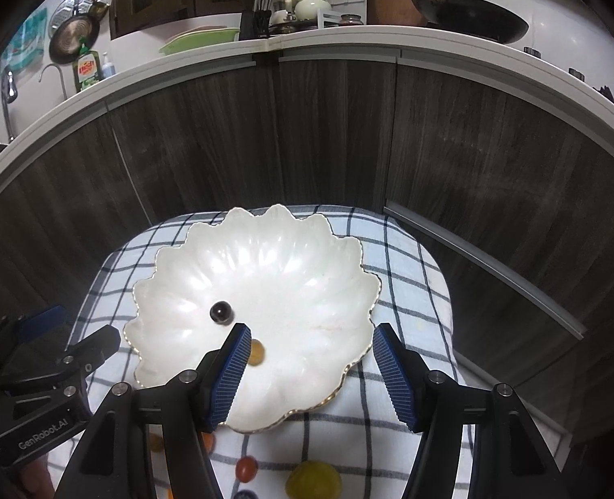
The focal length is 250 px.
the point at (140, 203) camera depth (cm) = 51
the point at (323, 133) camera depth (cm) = 57
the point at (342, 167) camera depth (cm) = 59
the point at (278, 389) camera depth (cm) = 22
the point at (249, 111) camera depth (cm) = 60
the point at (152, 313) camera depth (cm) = 25
